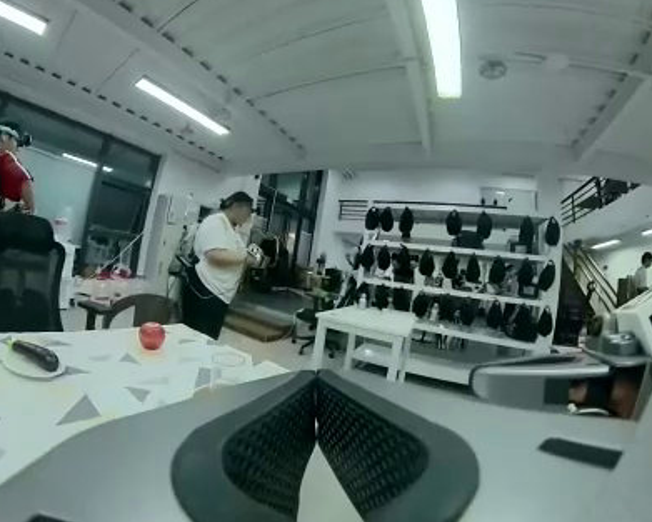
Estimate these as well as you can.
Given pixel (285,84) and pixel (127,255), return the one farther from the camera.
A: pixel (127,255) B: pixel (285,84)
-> A: pixel (127,255)
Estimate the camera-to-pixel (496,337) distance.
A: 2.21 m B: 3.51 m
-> A: 2.21 m
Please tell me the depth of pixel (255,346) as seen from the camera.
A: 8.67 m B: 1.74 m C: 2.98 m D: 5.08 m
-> C: 2.98 m
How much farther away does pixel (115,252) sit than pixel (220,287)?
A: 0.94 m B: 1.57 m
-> B: 1.57 m
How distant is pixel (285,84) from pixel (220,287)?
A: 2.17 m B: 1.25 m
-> A: 2.17 m
